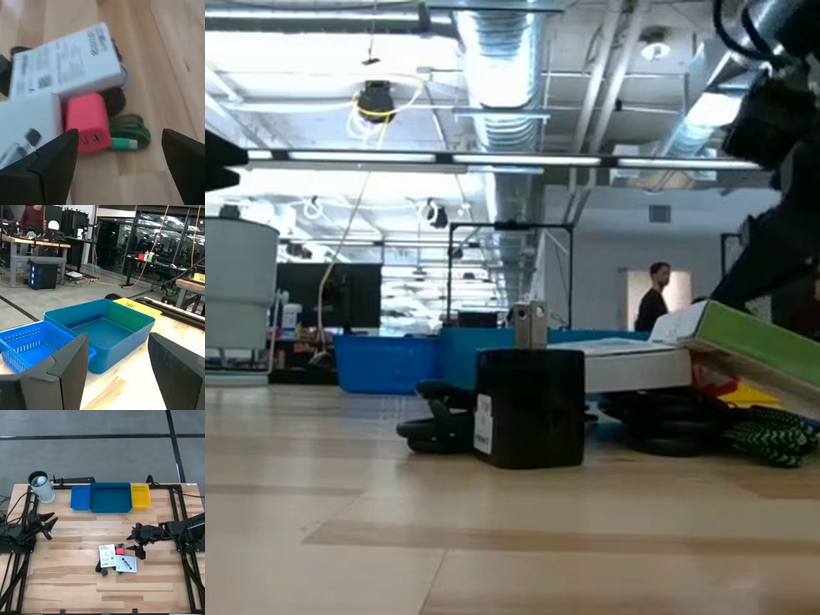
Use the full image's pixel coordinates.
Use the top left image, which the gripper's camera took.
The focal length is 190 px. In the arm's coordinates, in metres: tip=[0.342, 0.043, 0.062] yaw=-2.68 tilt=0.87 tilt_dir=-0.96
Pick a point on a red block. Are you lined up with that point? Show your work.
Red block: at (86, 130)
Spot straight below the gripper: (129, 161)
Gap right in the picture ≈ -0.029 m
Gap up in the picture ≈ 0.014 m
Picture right, in the arm's axes = (cos(yaw), sin(yaw)) = (cos(-2.68), sin(-2.68)) = (-0.895, -0.445)
Picture up, in the arm's axes = (-sin(yaw), cos(yaw)) = (0.445, -0.895)
Move = gap right · picture right + gap up · picture up = -0.029 · (-0.895, -0.445) + 0.014 · (0.445, -0.895) = (0.032, 0.000) m
Goal = tip + move = (0.342, 0.043) + (0.032, 0.000) = (0.374, 0.043) m
Distance to move = √(0.032² + 0.000²) = 0.032 m
Lined up (within 0.02 m)? 0.032 ≥ 0.02, so no
